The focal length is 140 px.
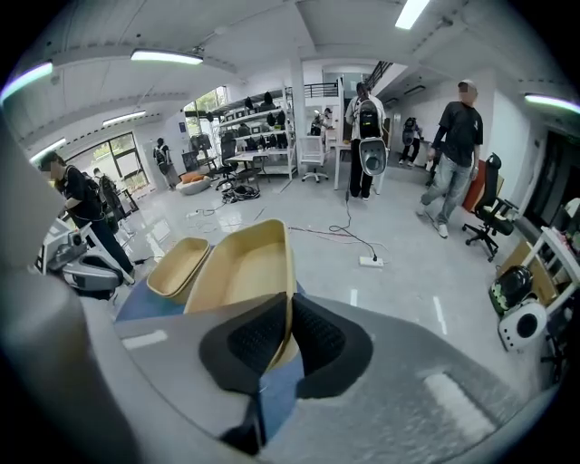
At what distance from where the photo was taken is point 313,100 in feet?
18.470

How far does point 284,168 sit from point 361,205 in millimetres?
2006

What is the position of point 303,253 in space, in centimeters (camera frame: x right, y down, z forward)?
(11.7, 23.9, 118.9)

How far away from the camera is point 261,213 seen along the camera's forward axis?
5.945 ft

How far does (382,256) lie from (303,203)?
4.024 ft

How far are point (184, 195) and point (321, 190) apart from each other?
3.256m

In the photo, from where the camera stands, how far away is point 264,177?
315.8 cm

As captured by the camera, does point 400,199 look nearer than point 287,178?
Yes

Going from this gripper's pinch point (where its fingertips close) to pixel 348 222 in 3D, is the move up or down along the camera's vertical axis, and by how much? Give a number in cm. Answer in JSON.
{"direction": "up", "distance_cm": 9.6}

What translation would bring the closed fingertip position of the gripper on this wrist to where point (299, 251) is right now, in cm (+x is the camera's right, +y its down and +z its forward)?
(9.4, 17.4, 110.8)

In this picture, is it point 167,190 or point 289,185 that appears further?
point 167,190

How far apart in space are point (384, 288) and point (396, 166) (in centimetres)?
313.4

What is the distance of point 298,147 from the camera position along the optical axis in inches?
111.26

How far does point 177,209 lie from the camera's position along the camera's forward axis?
225.6cm

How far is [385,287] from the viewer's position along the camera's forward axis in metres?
0.829

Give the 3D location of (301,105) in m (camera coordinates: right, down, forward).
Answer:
(0.238, -2.510, 2.302)

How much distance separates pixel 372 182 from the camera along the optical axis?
2.377 metres

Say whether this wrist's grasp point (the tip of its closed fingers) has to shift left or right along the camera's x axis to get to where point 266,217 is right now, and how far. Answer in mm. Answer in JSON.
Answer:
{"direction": "left", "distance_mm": 283}

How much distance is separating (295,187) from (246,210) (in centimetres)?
104.7

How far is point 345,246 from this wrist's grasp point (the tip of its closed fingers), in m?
1.227

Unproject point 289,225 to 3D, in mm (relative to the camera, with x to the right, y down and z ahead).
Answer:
(-4, -12, 1541)

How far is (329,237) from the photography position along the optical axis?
1318 millimetres

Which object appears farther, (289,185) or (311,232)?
(289,185)

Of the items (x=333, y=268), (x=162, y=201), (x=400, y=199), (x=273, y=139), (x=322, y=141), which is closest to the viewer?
(x=333, y=268)

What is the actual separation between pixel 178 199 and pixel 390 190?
450.3cm

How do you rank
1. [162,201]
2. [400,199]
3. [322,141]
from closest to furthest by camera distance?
[400,199] → [322,141] → [162,201]

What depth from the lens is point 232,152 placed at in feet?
8.728
